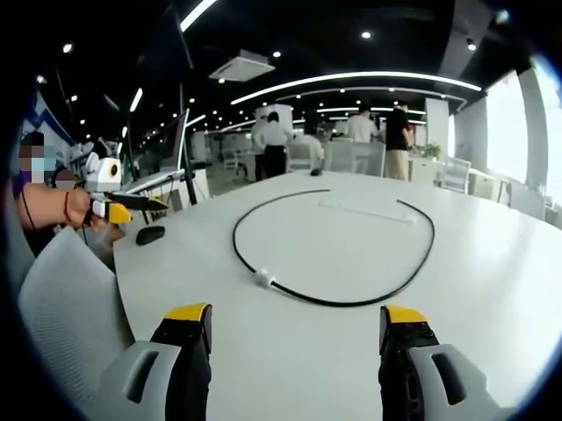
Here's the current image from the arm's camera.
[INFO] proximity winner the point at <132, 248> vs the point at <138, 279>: The point at <138, 279>
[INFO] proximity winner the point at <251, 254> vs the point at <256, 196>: The point at <251, 254>
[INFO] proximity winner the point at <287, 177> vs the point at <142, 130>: The point at <287, 177>
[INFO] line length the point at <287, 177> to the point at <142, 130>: 490.6 cm
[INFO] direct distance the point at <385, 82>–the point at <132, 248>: 580.6 cm
